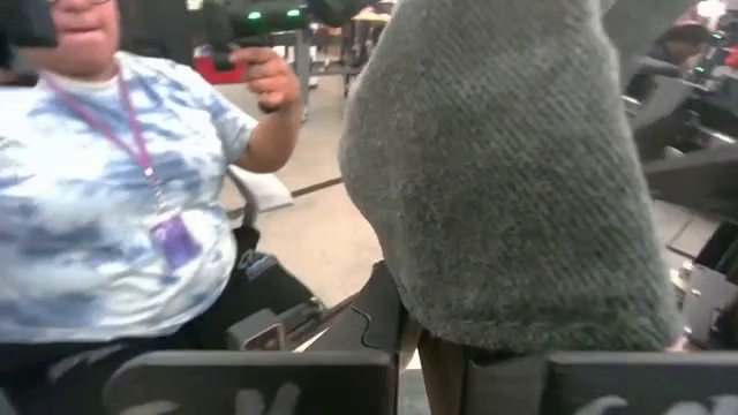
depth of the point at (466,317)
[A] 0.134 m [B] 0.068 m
B
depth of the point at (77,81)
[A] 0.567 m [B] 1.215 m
A
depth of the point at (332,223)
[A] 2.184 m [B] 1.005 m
A
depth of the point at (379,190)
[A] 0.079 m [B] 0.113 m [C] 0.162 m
A
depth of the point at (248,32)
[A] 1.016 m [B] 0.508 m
B
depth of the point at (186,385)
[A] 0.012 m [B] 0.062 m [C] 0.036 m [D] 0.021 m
C
